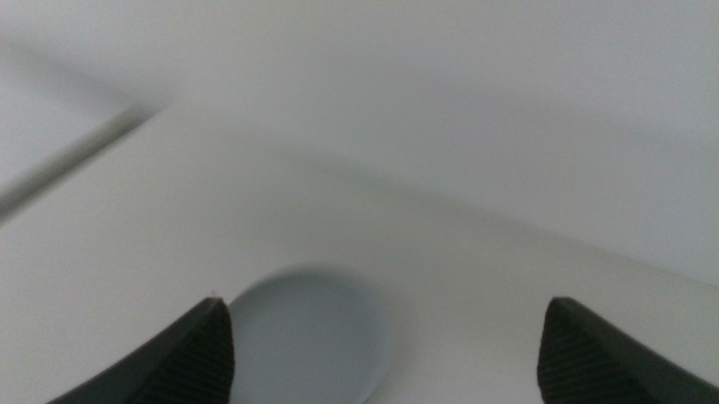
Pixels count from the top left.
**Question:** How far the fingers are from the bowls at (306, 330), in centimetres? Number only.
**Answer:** 44.3

